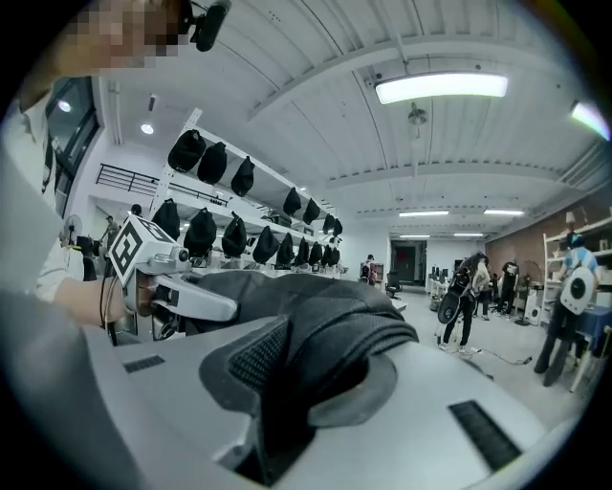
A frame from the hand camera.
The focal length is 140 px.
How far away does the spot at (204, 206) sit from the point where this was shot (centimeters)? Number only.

66

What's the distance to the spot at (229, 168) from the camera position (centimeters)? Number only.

99

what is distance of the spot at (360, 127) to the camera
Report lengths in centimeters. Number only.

148

